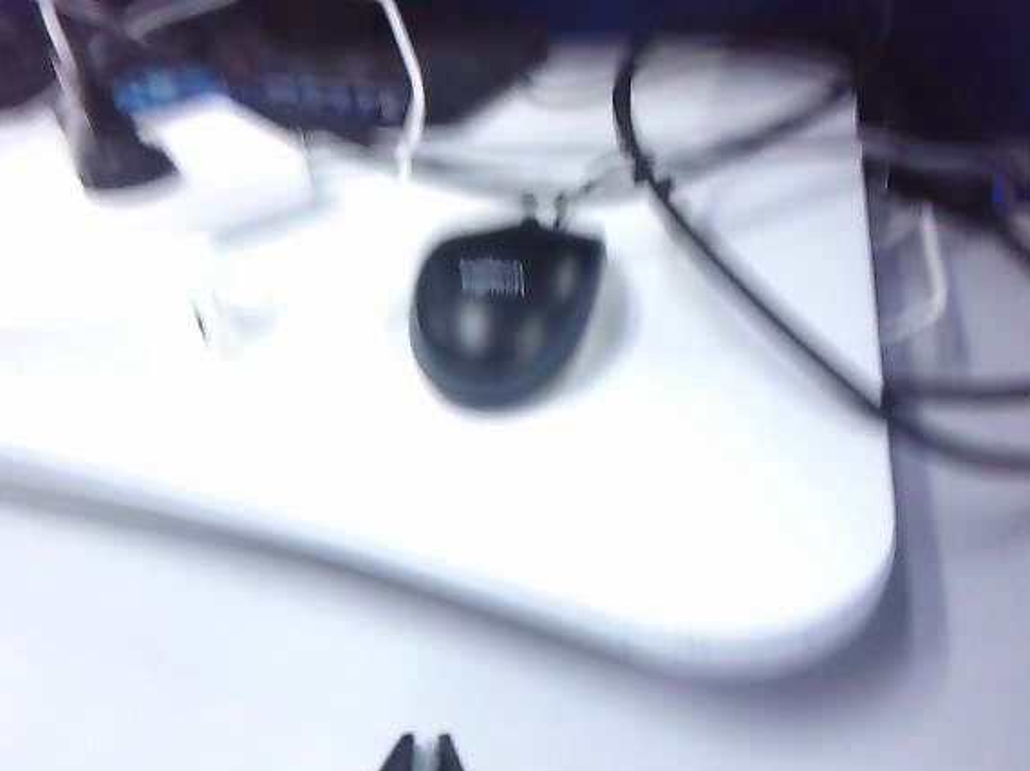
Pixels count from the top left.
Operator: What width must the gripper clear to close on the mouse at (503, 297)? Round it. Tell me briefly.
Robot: 5 centimeters
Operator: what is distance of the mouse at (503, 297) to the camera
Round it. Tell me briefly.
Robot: 25 centimeters or so.
